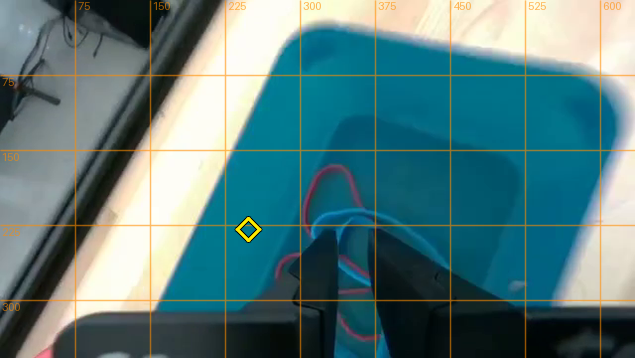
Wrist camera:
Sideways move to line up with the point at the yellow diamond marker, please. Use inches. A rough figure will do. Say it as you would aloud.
left: two inches
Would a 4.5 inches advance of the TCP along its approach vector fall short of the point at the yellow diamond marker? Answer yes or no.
no
